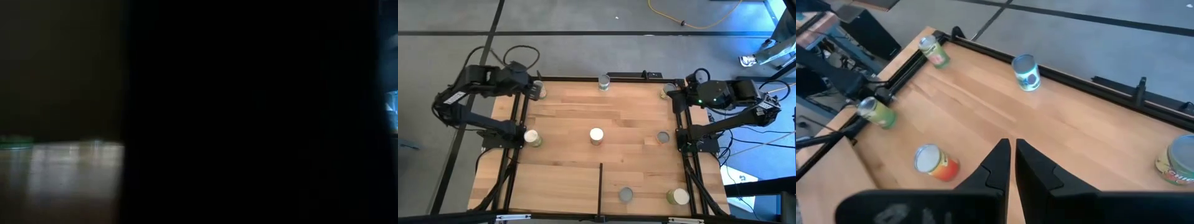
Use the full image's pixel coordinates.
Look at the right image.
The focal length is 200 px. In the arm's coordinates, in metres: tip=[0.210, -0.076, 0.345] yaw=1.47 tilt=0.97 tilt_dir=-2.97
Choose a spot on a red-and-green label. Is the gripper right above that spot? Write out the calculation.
Red-and-green label: pixel (1172, 175)
Spot straight below the gripper: (1065, 210)
Error right in the picture ≈ 0.185 m
Error up in the picture ≈ 0.046 m
Picture right, in the arm's axes = (cos(yaw), sin(yaw)) = (cos(1.47), sin(1.47)) = (0.101, 0.995)
Picture up, in the arm's axes = (-sin(yaw), cos(yaw)) = (-0.995, 0.101)
Move = error right * picture right + error up * picture up = 0.185 * (0.101, 0.995) + 0.046 * (-0.995, 0.101) = (-0.027, 0.189) m
New position = tip + move = (0.210, -0.076) + (-0.027, 0.189) = (0.183, 0.113) m
Length of the move = sqrt((-0.027)^2 + 0.189^2) = 0.191 m
Lined up (within 0.02 m)? 0.191 >= 0.02, so no
